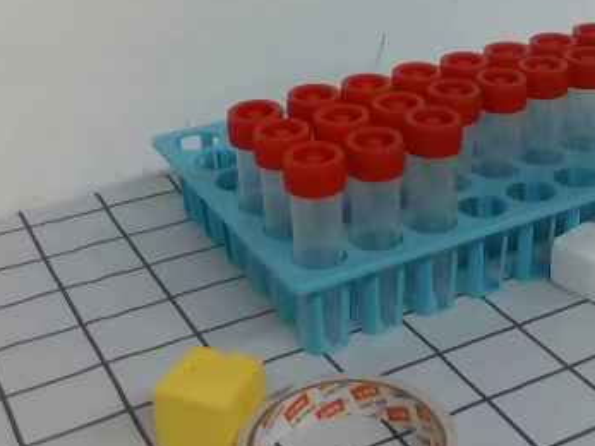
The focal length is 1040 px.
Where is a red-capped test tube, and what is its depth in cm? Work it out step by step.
Pixel: (247, 114)
Edge pixels: (238, 192), (258, 100)
Apparent size = √((258 − 238)² + (192 − 100)²) = 94 px
True size ≈ 5.3 cm
Depth = focal length × true size / apparent size = 1040 × 5.3 / 94 = 58.6 cm
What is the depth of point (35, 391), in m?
0.51
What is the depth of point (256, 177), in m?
0.55
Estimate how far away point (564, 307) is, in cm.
57.1
